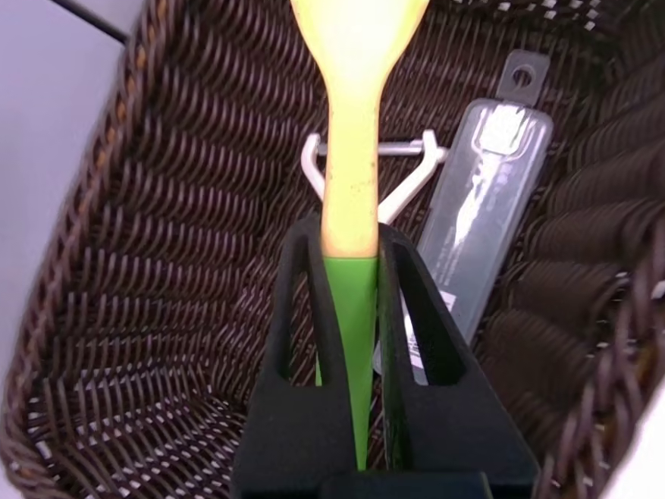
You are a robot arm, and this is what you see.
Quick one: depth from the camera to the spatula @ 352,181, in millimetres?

122 millimetres

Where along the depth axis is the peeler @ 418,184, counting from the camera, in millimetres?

224 millimetres

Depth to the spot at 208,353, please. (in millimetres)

267 millimetres

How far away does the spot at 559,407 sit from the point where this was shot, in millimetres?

136 millimetres

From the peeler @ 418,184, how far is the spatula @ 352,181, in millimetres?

109 millimetres

